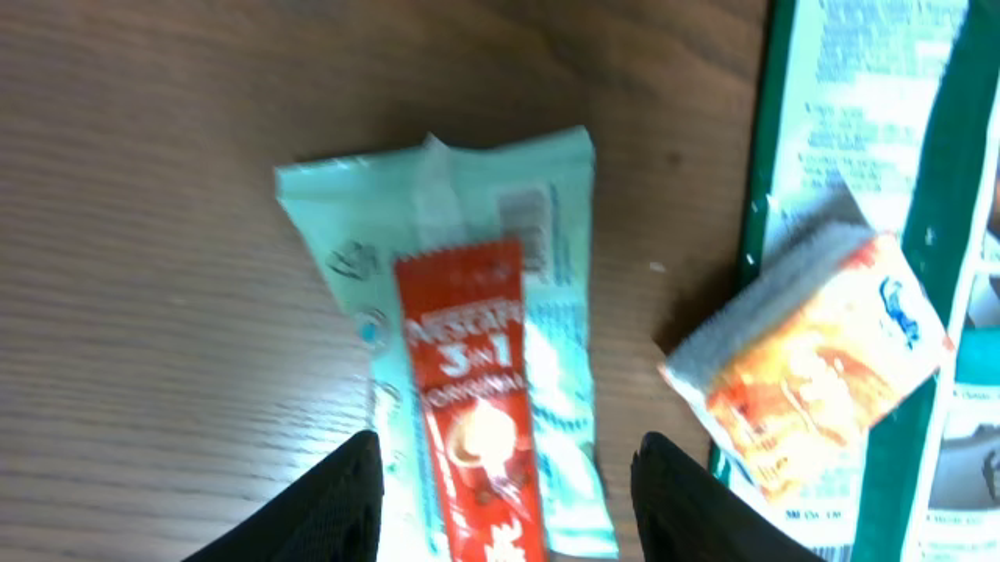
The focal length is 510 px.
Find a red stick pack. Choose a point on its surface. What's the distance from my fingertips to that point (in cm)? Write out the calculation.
Where the fingertips would meet: pixel (499, 461), depth ≈ 9.5 cm
Red stick pack: pixel (460, 283), depth ≈ 12.9 cm
Forward = object depth − fingertip depth = 12.9 − 9.5 = 3.4 cm
Right of the fingertips ≈ -1.0 cm
Down from the fingertips ≈ -3.3 cm
Total distance = √(forward² + right² + down²) = √(3.4² + (-1.0)² + (-3.3)²) = 4.8 cm
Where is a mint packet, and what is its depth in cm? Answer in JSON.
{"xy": [380, 208], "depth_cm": 12.8}
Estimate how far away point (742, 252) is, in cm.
16.9
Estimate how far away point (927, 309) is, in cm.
14.6
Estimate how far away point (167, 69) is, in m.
0.134
